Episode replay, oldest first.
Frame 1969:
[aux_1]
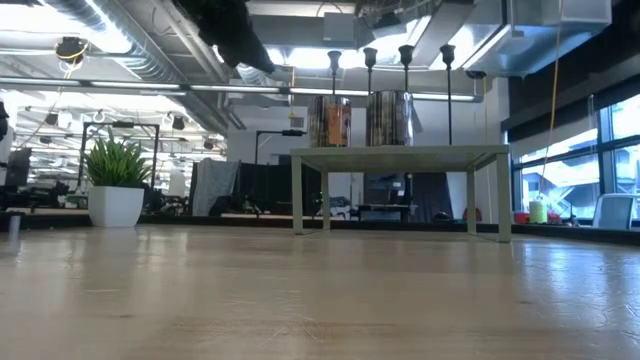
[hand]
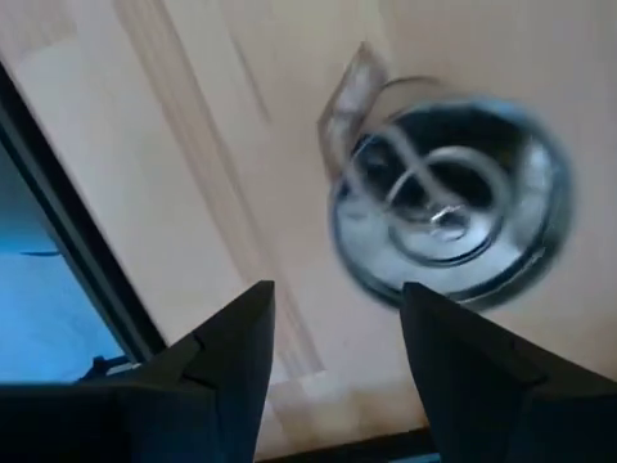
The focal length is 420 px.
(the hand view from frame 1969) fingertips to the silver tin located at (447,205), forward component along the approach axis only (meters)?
0.110 m
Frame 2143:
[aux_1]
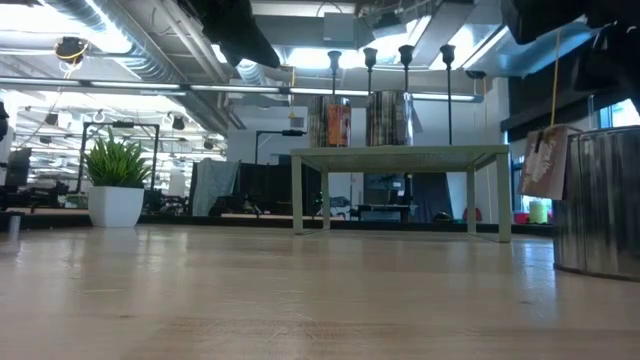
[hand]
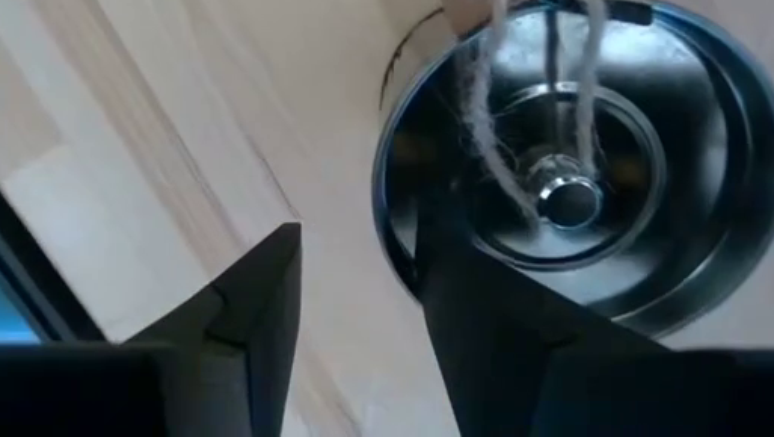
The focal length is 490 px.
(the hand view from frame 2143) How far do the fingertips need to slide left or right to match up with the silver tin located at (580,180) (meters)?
right 0.040 m
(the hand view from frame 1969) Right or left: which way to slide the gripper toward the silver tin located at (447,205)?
right
